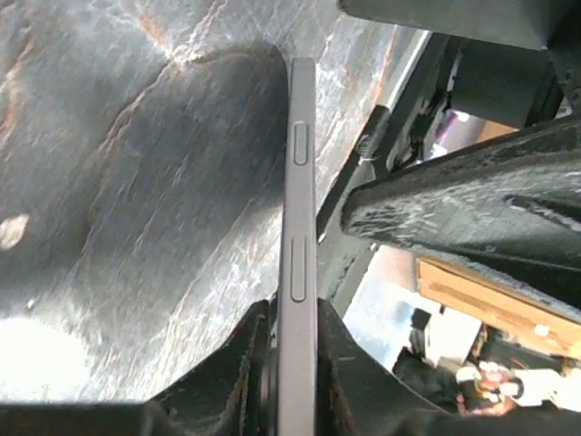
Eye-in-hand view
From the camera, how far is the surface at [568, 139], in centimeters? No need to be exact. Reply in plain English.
In camera coordinates, the surface at [568, 139] has a depth of 10 centimeters.
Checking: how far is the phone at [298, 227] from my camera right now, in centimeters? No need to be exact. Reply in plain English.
From the viewpoint of this photo, the phone at [298, 227] is 12 centimeters away.
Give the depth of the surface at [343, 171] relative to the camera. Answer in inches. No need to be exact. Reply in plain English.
The camera sees the surface at [343, 171] at a depth of 11 inches.
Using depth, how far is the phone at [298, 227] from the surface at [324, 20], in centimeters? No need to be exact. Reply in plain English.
A string stretched from the phone at [298, 227] to the surface at [324, 20] would measure 10 centimeters.
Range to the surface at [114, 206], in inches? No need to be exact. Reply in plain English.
The z-distance from the camera to the surface at [114, 206] is 5 inches.
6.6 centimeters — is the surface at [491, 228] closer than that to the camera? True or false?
false
